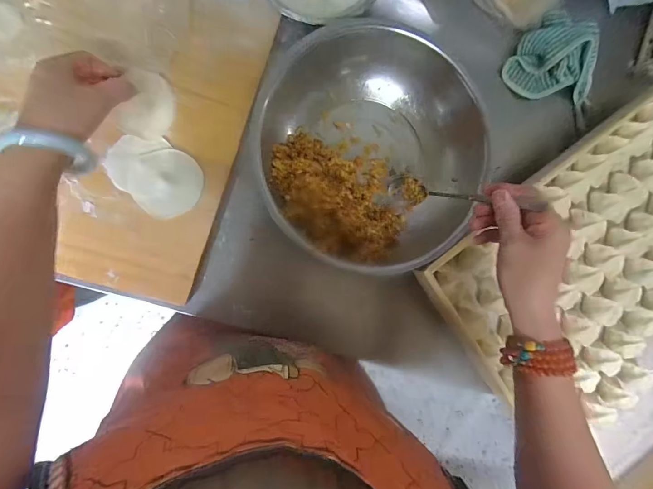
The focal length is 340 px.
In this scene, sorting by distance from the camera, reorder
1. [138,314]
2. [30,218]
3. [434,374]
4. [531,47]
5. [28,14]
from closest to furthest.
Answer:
[30,218]
[28,14]
[531,47]
[138,314]
[434,374]

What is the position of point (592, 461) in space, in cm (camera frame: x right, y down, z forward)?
(21.4, 17.5, 26.9)

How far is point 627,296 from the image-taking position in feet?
1.605

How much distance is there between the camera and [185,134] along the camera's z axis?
0.426m

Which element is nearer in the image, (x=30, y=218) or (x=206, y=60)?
(x=30, y=218)

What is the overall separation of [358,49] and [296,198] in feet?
0.714

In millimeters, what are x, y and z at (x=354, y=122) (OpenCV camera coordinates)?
(40, -171, 476)

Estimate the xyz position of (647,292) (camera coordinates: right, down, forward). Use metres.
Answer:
(0.487, 0.073, 0.510)

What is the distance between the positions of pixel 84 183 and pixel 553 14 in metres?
0.662

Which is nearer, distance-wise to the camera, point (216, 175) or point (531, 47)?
point (216, 175)

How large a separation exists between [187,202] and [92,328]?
3.533 ft

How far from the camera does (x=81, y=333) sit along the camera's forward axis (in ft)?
3.911

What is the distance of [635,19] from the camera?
536mm

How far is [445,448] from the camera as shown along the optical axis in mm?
1401

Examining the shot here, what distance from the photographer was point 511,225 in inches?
12.60

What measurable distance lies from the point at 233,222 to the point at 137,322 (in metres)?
1.030

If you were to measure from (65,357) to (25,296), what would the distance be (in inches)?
45.92

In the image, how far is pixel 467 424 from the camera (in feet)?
4.547

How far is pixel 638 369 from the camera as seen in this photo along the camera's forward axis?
0.492 metres

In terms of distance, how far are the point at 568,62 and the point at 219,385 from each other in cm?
60.6

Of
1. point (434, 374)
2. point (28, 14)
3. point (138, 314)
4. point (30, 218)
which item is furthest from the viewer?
point (434, 374)

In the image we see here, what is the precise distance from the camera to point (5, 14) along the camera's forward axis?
1.257 ft
